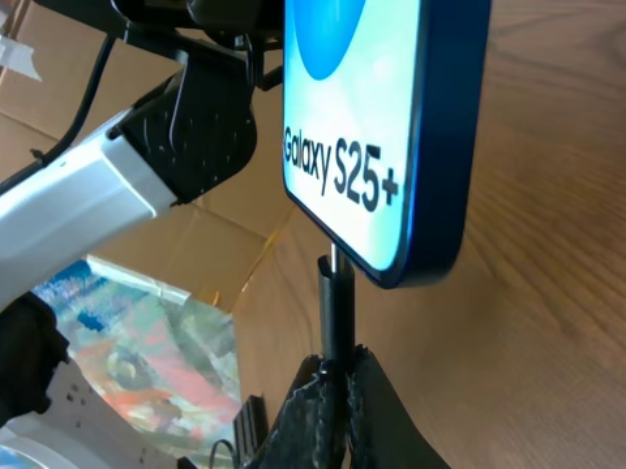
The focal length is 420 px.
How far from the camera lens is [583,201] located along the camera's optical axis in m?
0.346

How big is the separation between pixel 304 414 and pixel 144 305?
40.28 inches

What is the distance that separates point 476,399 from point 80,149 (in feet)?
1.139

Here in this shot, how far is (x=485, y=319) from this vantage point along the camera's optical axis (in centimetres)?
38.3

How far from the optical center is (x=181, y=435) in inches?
45.36

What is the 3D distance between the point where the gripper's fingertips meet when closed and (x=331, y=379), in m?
0.015

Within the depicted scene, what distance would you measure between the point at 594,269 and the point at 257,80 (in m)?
0.284

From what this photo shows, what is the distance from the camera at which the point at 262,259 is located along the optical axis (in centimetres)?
99.2

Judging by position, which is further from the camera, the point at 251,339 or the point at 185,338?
the point at 185,338

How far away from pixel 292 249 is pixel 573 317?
592 millimetres

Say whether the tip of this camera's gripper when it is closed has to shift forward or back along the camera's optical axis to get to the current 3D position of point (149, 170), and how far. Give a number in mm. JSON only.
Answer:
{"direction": "forward", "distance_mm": 137}

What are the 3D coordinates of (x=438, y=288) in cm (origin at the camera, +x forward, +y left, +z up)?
(45.3, -13.6, -5.8)

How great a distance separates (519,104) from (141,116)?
0.413 m

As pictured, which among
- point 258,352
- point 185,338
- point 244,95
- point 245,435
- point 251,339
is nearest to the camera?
point 244,95

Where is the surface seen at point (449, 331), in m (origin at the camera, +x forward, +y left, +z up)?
(0.414, -0.135, -0.096)

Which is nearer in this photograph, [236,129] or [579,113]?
[236,129]

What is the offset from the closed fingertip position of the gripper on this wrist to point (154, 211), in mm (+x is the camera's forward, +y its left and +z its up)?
(149, 93, 47)

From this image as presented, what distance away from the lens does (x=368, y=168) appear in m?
0.061

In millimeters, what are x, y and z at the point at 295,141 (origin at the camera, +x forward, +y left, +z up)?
(97, 4, 21)

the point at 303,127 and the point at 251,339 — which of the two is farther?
the point at 251,339

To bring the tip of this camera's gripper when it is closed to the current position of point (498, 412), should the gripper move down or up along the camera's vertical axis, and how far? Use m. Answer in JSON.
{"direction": "down", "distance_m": 0.108}

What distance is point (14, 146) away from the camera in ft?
2.687

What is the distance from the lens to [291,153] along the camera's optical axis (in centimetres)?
10.0

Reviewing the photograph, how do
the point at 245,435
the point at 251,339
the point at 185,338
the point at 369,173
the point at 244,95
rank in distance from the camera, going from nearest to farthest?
the point at 369,173 → the point at 244,95 → the point at 245,435 → the point at 251,339 → the point at 185,338

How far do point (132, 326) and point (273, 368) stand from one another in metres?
0.475

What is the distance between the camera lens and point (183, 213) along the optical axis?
0.927 meters

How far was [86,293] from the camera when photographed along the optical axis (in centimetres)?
96.0
